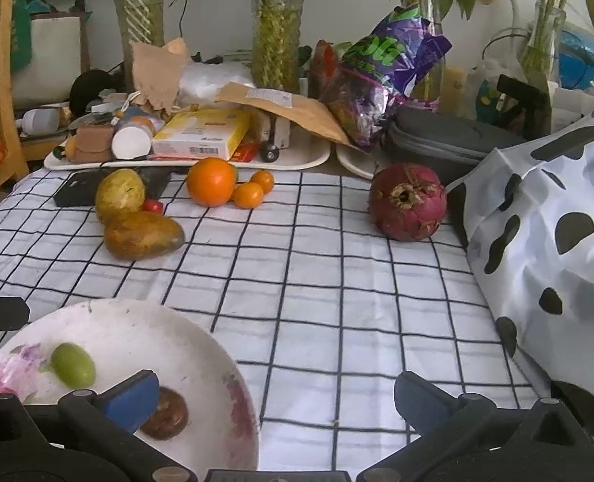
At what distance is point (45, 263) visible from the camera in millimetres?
298

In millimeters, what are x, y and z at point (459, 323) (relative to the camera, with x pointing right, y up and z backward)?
(134, -64, -268)

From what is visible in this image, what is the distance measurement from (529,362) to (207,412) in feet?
0.804

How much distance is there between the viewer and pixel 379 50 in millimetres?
412

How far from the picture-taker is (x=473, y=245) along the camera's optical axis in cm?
33.0

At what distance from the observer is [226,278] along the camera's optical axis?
0.296 meters

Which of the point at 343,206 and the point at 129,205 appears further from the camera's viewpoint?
the point at 343,206

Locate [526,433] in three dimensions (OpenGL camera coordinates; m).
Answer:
(0.052, -0.040, -0.059)

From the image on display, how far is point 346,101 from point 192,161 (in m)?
0.212

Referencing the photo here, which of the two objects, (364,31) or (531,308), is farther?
(364,31)

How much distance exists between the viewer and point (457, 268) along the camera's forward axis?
319 mm

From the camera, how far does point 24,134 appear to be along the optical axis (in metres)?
0.750

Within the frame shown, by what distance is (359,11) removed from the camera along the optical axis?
863 millimetres

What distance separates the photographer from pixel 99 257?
307mm

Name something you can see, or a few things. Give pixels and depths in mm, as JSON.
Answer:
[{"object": "white flowered plate", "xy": [128, 331], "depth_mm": 223}, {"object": "round brown fruit", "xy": [167, 416], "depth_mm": 173}, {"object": "small green fruit", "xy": [73, 362], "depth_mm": 188}, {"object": "wooden chair", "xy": [6, 73], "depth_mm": 590}]

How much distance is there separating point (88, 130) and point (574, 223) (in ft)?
1.876

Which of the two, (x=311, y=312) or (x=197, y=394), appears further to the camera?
(x=311, y=312)
